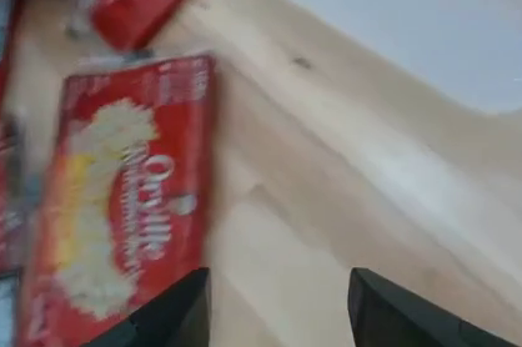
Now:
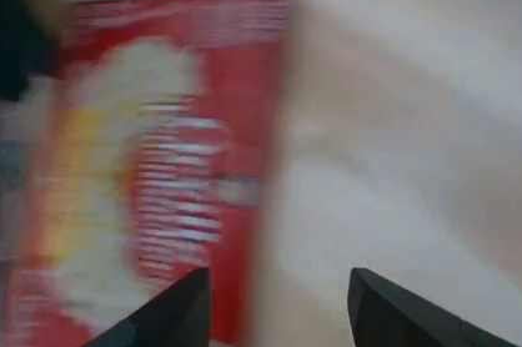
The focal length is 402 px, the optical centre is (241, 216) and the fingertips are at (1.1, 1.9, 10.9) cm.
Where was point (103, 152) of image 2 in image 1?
[91, 184]
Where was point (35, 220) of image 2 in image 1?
[45, 232]
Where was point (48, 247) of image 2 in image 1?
[55, 253]
